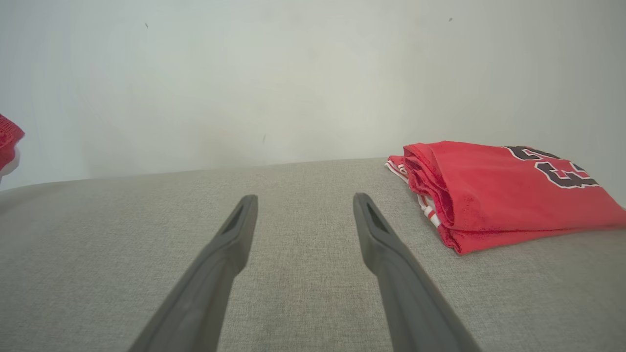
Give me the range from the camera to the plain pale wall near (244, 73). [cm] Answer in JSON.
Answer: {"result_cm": 47.8}
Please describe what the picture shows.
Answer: The picture shows two gripper fingers in the foreground above a flat grey surface, with a folded red garment on the right, part of another red item at the left edge, and a pale wall behind.
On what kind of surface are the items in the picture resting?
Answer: They are resting on a flat, grey surface that resembles woven fabric.
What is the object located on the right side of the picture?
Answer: It is a folded red garment with black markings outlined in white.
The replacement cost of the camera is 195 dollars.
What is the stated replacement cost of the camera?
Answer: The stated replacement cost of the camera is 195 dollars.
